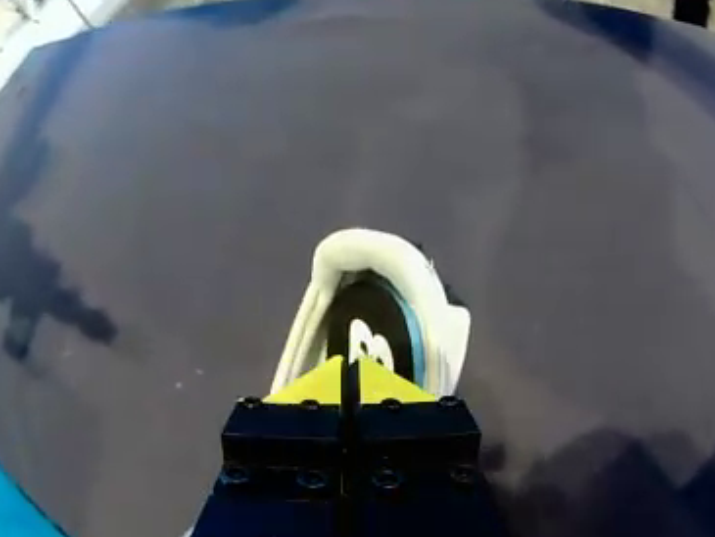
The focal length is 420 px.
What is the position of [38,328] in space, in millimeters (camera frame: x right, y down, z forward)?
(-314, 75, 321)

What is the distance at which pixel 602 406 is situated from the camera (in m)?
0.22

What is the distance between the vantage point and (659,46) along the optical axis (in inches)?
11.85

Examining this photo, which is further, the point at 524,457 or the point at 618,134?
the point at 618,134

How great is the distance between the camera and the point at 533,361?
241 millimetres

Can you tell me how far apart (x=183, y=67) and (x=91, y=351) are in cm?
32.9

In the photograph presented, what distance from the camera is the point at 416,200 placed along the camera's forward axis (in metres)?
0.29

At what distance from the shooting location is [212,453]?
0.842 ft

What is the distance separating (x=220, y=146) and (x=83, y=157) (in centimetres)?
19.9

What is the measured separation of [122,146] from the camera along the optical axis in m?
0.38

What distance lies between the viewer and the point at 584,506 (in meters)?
0.20

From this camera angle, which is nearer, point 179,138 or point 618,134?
point 618,134

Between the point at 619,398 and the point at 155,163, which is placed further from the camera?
the point at 155,163

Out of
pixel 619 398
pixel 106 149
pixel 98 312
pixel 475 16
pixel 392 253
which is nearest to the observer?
pixel 392 253

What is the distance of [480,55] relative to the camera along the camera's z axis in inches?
13.15

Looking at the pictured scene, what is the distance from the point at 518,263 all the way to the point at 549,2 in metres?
0.31

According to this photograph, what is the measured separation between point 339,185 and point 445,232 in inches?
3.51

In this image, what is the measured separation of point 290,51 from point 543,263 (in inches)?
12.55

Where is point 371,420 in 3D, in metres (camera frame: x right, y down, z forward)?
(0.003, 0.033, 0.086)

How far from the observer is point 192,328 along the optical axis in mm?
292

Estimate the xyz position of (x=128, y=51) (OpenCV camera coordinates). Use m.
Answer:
(-0.327, -0.291, 0.459)

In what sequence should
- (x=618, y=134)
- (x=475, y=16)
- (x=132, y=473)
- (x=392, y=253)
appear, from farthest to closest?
(x=475, y=16)
(x=618, y=134)
(x=132, y=473)
(x=392, y=253)

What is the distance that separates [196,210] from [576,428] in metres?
0.33
